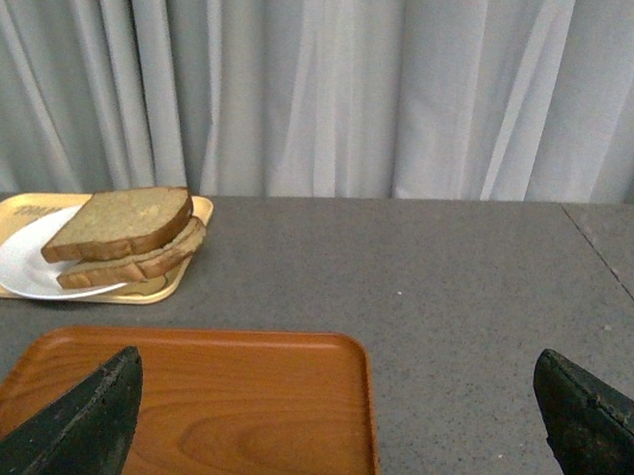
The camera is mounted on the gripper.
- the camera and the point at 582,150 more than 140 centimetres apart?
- No.
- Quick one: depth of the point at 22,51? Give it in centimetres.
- 60.5 centimetres.
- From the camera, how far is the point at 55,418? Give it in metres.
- 0.072 metres.
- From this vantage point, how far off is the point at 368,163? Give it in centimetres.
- 69.3 centimetres.
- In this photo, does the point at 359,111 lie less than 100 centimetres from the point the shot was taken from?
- Yes.
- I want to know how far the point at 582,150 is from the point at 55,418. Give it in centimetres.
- 70.1 centimetres.
